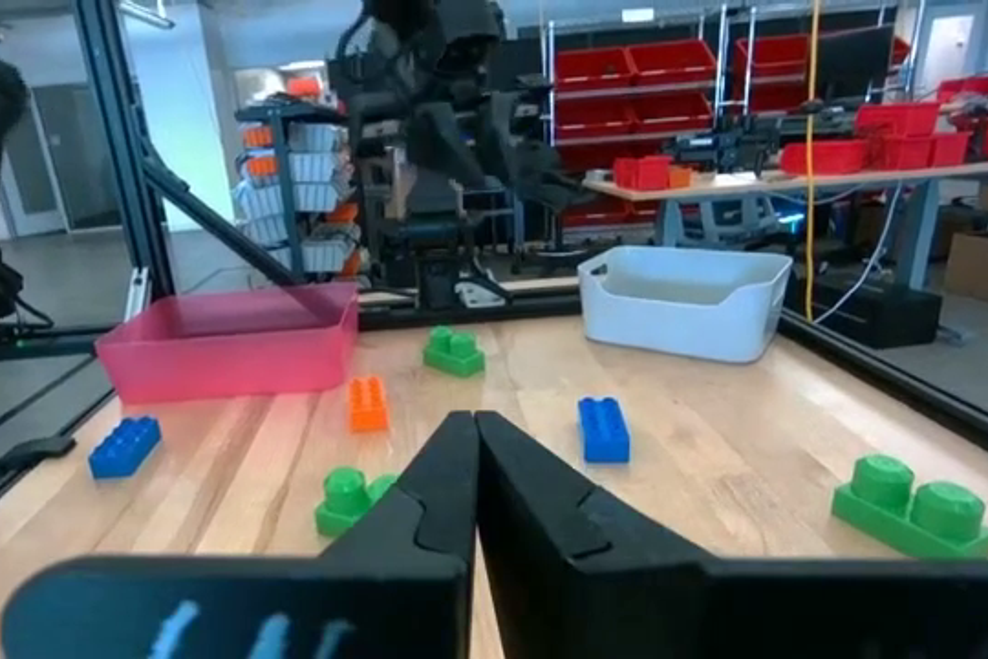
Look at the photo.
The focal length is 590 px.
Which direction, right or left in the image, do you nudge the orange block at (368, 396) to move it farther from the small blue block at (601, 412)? left
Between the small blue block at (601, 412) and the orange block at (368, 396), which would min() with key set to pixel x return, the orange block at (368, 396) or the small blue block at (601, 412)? the orange block
